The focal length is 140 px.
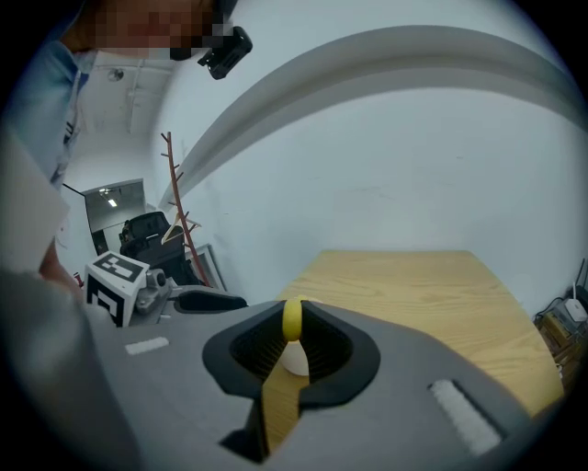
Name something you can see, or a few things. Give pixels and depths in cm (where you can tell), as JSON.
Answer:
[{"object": "cup", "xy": [294, 359], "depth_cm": 17.7}, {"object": "coat stand", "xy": [177, 194], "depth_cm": 78.9}, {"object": "yellow brush handle", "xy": [292, 320]}, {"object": "black chair", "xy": [147, 235]}]

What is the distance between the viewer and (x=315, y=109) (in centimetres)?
43.9

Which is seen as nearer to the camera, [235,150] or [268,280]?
[235,150]

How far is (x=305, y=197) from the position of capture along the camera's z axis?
58.8cm

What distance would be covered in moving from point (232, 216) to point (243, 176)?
0.993 feet

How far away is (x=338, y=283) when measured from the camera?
0.354 m

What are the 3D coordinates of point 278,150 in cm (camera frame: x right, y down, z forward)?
(-7.3, -38.0, 58.0)

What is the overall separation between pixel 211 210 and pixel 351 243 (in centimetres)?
106.7

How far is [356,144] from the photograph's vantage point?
41.9 centimetres

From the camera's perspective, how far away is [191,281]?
1038 millimetres

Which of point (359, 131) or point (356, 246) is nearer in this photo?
point (359, 131)

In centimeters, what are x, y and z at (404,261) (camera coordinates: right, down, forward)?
(35.5, 9.2, 37.5)

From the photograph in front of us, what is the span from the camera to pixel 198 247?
1.176 meters

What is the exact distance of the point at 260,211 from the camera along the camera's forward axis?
752 millimetres

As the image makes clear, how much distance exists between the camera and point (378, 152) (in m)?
0.391

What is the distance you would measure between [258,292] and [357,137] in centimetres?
115.6

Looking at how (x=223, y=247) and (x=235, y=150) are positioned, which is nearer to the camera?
(x=235, y=150)

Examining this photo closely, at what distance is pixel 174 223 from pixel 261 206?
64.6 cm
